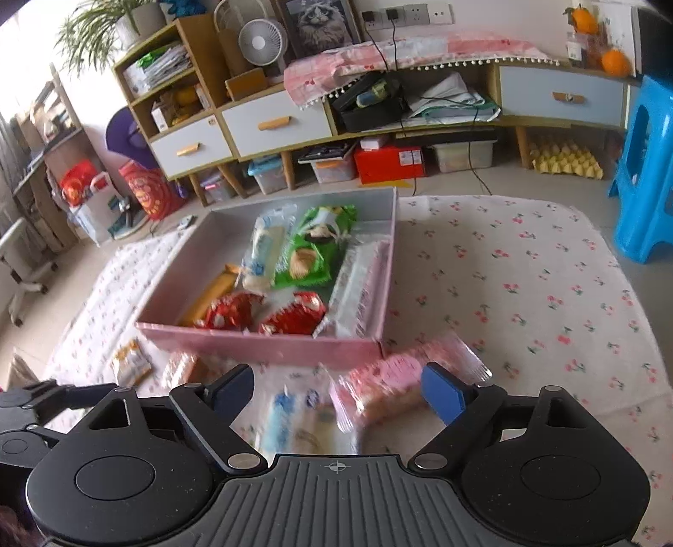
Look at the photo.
Measured point to point, the surface at (174, 119) and the surface at (257, 422) are 126.6 cm apart.
The distance from the surface at (570, 210) to the surface at (291, 38) is 111.8 cm.
How much farther the surface at (267, 227) is than the surface at (257, 422) from the camera: 14.3 cm.
Comparing how far the surface at (575, 269) and the surface at (291, 38) are from the camera, the nearer is the surface at (575, 269).
The depth gap between the surface at (506, 357) and the farther surface at (174, 119) is 85.1 cm.
Measured from the camera, the surface at (570, 210) is 30.4 cm away.
The direct distance between the surface at (267, 227) and the surface at (506, 357) works out to 28.8 cm.
